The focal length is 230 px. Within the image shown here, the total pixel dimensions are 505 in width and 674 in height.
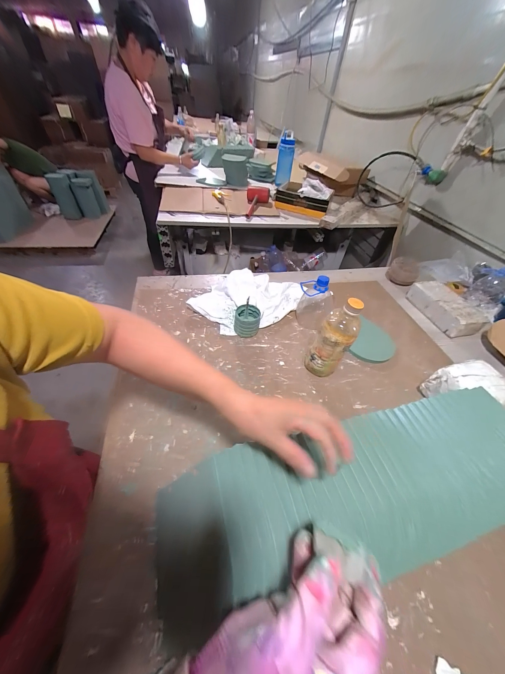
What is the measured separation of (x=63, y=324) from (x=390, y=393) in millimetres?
605

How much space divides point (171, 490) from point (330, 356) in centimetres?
36.8

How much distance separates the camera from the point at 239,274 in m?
0.722

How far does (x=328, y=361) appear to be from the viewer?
500 millimetres

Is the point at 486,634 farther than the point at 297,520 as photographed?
Yes

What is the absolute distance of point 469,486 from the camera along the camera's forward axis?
1.023ft

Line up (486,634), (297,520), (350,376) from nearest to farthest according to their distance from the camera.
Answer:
(297,520)
(486,634)
(350,376)

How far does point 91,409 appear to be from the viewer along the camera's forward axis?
1361mm

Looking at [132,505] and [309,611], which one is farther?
[132,505]

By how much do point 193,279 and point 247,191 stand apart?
3.460 ft

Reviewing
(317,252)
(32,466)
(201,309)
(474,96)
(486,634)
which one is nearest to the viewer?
(32,466)

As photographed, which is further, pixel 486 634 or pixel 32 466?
pixel 486 634

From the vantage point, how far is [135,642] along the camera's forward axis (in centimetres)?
26.9

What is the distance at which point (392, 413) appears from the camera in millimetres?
365

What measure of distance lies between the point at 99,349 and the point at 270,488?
0.281 meters

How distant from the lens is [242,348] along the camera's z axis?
587 millimetres

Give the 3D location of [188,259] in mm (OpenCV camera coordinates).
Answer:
(-490, -587, 1770)

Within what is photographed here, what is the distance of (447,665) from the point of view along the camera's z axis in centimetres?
27.4

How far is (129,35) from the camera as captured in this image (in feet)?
4.598

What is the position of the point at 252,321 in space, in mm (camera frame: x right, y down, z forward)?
(0, -37, 567)

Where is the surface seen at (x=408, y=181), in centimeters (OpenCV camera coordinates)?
(83.5, -83.3, 124.5)

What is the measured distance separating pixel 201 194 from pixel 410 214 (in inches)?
51.25

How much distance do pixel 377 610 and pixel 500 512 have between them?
0.288 meters
